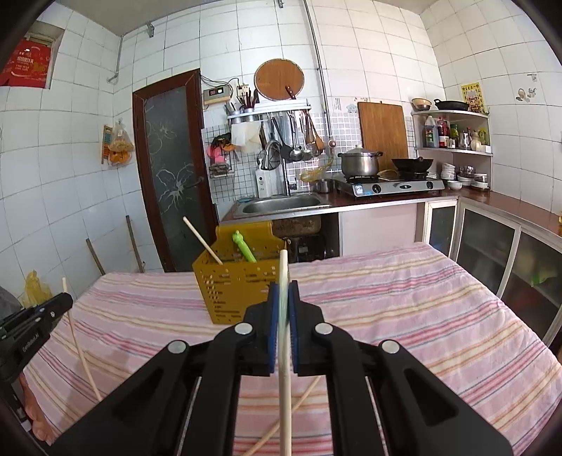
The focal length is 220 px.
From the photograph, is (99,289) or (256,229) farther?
(99,289)

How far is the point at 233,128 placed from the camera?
1.30m

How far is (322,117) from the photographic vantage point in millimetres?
1442

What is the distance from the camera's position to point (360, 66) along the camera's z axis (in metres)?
1.31

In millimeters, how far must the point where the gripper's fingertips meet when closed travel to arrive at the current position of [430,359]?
263

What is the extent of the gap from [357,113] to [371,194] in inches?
30.97

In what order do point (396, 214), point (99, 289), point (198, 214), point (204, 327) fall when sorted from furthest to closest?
point (198, 214), point (396, 214), point (99, 289), point (204, 327)

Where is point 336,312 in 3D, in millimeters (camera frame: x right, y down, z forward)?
(96, 146, 357)

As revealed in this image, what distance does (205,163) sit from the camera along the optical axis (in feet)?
4.99

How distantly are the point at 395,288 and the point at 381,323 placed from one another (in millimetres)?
107

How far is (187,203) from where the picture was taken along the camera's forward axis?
1.63 m

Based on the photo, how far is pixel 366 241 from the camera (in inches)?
46.59

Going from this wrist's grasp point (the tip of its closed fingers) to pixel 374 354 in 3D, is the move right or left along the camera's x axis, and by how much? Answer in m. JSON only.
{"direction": "right", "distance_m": 0.031}

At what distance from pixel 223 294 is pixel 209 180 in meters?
1.39

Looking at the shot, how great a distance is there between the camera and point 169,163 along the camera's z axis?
151.8 centimetres

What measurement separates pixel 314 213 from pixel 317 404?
925 mm

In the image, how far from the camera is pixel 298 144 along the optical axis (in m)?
1.44

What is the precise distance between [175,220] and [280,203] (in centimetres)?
95.7

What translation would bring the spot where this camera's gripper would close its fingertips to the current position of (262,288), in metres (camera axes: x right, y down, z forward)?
(-0.032, 0.055, 0.203)

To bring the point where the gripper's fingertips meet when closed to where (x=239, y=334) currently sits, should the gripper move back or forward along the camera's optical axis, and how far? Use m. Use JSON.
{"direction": "back", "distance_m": 0.061}

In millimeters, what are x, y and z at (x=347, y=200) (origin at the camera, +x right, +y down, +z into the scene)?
(368, -169, 1172)

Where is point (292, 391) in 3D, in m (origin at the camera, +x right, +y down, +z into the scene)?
(0.014, 0.207, 0.220)

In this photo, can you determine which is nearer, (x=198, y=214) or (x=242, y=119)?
(x=242, y=119)

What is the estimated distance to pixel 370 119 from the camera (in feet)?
4.73

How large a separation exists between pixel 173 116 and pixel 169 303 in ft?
5.13

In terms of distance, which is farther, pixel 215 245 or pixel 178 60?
pixel 178 60

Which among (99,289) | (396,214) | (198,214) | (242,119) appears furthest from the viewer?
(198,214)
